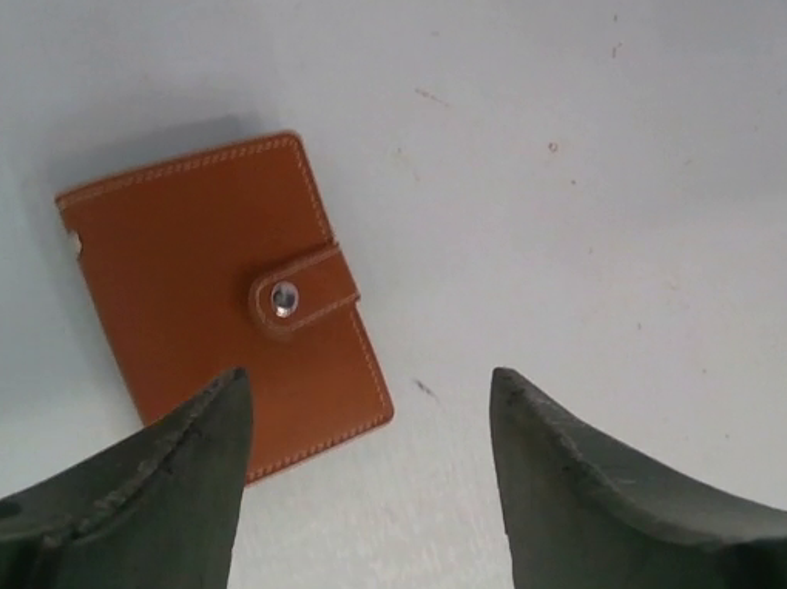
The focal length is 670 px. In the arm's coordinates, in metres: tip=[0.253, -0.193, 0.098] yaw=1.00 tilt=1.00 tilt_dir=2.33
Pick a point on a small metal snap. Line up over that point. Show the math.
Small metal snap: at (284, 295)
Where the gripper would land: (295, 375)
Offset right in the picture ~ -0.005 m
Offset up in the picture ~ 0.025 m
Picture right, in the arm's axes = (cos(yaw), sin(yaw)) = (cos(1.00), sin(1.00)) = (0.540, 0.841)
Picture up, in the arm's axes = (-sin(yaw), cos(yaw)) = (-0.841, 0.540)
Move = offset right * picture right + offset up * picture up = -0.005 * (0.540, 0.841) + 0.025 * (-0.841, 0.540) = (-0.024, 0.009) m
Target = tip + move = (0.253, -0.193) + (-0.024, 0.009) = (0.229, -0.184) m
Distance to move = sqrt((-0.024)**2 + 0.009**2) = 0.026 m
Lined up before the move (within 0.02 m)? 0.026 >= 0.02, so no
